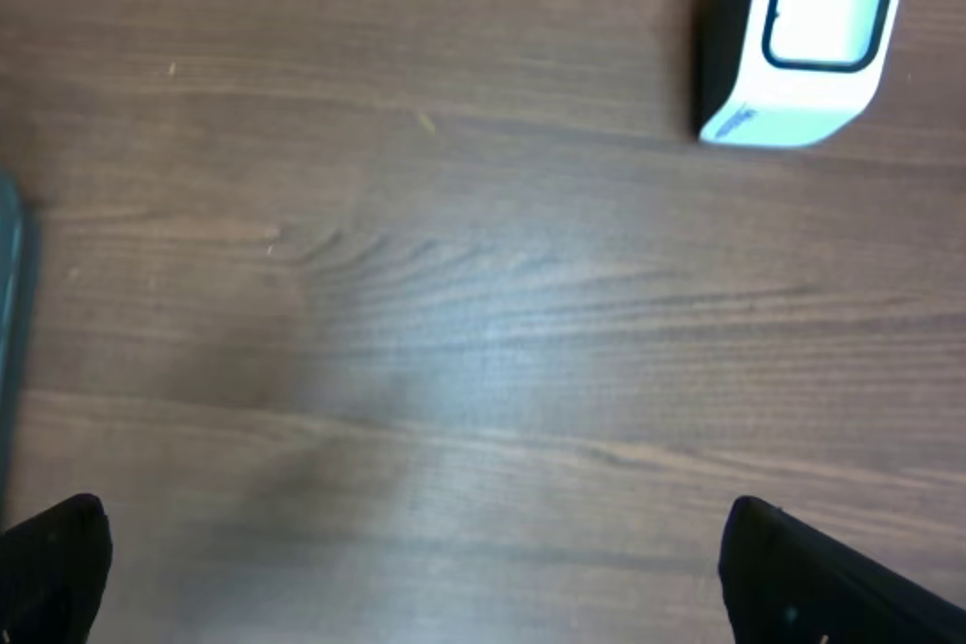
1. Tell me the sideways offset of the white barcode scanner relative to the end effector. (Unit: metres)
right 0.231 m
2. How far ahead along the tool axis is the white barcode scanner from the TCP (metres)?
0.313 m
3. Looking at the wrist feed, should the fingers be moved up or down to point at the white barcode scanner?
up
